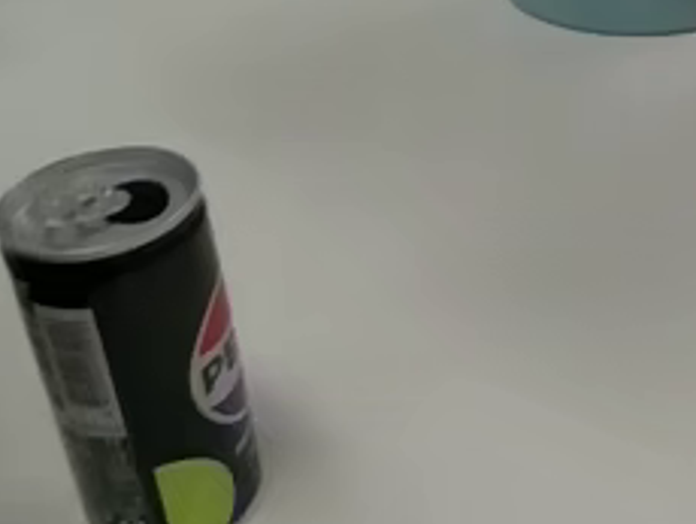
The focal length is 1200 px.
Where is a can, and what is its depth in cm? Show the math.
Position in the image: (137, 352)
Endpoints: (42, 384), (232, 324)
Span in the image = sqrt((232 - 42)^2 + (384 - 324)^2) = 199 px
Real span: about 5.1 cm
Distance = focal length * real span / span in the image = 1200 * 5.1 / 199 = 30.8 cm
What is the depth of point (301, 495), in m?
0.348
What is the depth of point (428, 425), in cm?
36.8
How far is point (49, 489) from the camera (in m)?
0.358
